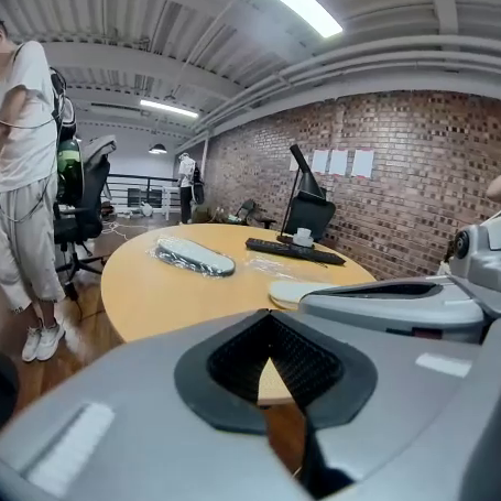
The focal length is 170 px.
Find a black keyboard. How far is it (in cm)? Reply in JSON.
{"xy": [296, 251], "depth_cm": 68.6}
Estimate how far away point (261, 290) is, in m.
0.43
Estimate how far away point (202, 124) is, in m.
4.05
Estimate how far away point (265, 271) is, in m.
0.53
